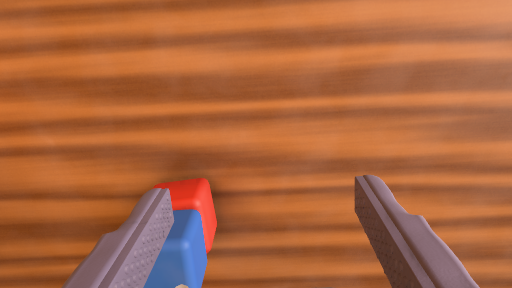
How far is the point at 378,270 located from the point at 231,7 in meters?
0.320

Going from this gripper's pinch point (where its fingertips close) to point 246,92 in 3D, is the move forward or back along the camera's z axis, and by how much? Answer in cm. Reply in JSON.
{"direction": "forward", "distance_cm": 19.7}

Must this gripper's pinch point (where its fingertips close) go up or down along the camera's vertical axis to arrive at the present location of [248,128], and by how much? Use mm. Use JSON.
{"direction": "up", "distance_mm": 40}

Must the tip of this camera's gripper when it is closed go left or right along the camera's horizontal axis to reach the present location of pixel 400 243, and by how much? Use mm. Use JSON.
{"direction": "right", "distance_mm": 40}

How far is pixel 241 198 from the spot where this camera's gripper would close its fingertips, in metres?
0.234

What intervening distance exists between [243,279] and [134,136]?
201 mm

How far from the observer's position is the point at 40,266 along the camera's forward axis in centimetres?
42.8

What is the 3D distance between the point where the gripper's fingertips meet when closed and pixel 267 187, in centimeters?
22.7

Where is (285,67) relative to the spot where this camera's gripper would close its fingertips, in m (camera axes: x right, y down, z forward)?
(0.025, -0.097, 0.189)

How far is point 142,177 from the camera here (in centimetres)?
39.3

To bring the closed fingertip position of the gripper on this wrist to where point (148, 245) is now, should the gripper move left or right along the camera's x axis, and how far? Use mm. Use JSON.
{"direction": "left", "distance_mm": 41}

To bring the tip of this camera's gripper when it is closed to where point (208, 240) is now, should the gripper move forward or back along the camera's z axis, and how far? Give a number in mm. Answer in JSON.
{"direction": "forward", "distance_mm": 183}

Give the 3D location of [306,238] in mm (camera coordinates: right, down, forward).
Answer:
(55, 103, 410)

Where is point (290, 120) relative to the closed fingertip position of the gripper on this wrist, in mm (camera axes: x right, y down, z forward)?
(31, -48, 204)

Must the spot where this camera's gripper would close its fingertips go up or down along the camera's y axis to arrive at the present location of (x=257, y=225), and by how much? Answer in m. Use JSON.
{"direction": "down", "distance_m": 0.064}

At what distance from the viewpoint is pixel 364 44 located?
1.142 ft

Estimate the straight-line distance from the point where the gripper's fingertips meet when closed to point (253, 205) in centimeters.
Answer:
23.6

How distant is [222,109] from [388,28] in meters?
0.172

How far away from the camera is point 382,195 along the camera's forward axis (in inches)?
5.56

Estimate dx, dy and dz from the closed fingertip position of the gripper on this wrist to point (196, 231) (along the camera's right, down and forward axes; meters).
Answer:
(-0.051, 0.047, 0.139)
